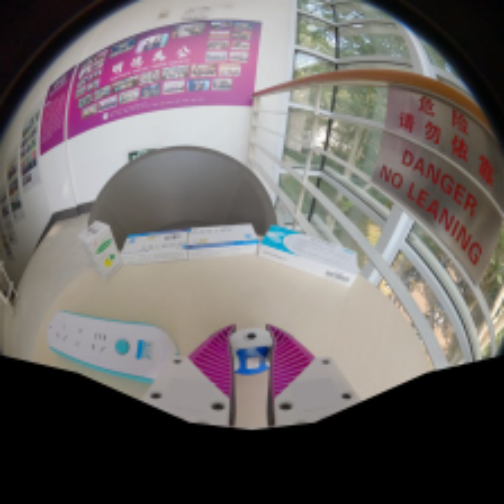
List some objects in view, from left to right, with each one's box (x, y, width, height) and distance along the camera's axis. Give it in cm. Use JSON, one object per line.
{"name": "small white green box", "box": [79, 220, 43, 57], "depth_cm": 20.7}
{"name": "gray chair", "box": [88, 146, 189, 102], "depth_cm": 83.2}
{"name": "white blue box", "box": [122, 230, 65, 33], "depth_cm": 28.1}
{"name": "white blue box", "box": [187, 223, 72, 36], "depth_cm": 30.4}
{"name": "white blue box", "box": [259, 225, 101, 61], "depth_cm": 27.8}

